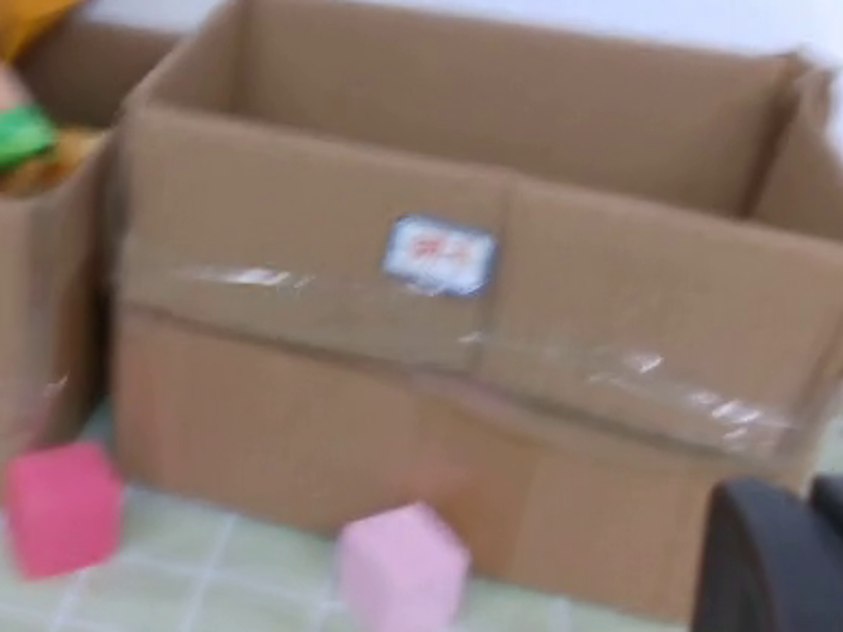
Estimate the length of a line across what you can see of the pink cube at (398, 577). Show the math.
Physical span ≈ 4.8 cm
Edge pixels: (343, 595), (466, 557)
Span in pixels = √((466 − 343)² + (595 − 557)²) = 129 px
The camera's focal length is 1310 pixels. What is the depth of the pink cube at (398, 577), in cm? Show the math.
Distance = focal length × physical span ÷ span in pixels = 1310 × 4.8 ÷ 129 = 48.7 cm
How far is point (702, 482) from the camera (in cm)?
46.4
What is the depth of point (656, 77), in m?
0.579
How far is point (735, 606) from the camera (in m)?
0.105
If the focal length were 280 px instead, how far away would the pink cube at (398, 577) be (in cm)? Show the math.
Distance = focal length × physical span ÷ span in pixels = 280 × 4.8 ÷ 129 = 10.4 cm
